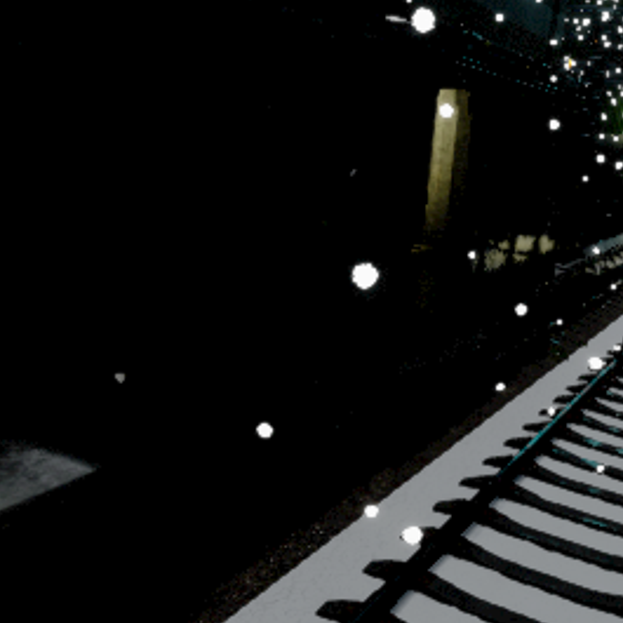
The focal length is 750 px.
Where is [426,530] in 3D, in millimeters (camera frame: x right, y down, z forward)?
(1235, 2276, 7606)

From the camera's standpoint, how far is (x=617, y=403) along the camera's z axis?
12.0 meters

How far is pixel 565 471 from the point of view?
9359 mm

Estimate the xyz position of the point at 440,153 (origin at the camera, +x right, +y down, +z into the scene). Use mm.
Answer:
(2764, -3226, 15465)

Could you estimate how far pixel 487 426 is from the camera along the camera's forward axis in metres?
11.0

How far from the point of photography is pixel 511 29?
76.9 ft

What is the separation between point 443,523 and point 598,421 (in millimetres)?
4244

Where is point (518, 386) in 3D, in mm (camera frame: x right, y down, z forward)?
(3718, 1329, 12843)

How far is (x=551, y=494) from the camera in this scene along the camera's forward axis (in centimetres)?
871

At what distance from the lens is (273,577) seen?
711 centimetres

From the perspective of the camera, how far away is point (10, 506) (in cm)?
513

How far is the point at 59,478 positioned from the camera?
5529mm

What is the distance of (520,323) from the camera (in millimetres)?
14111
